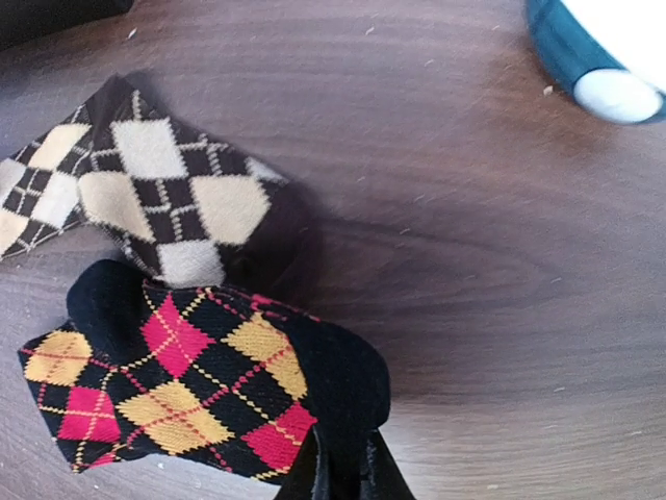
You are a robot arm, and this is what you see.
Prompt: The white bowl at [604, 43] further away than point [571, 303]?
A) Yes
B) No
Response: B)

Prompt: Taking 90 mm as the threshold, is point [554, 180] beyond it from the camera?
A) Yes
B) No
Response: A)

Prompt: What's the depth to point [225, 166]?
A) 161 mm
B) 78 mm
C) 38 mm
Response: A)

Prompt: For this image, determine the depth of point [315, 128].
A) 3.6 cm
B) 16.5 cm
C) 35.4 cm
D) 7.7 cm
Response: B)

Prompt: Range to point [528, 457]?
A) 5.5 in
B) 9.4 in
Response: A)

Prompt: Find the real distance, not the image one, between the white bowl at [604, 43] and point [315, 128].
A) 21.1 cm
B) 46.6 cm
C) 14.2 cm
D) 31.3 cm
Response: C)

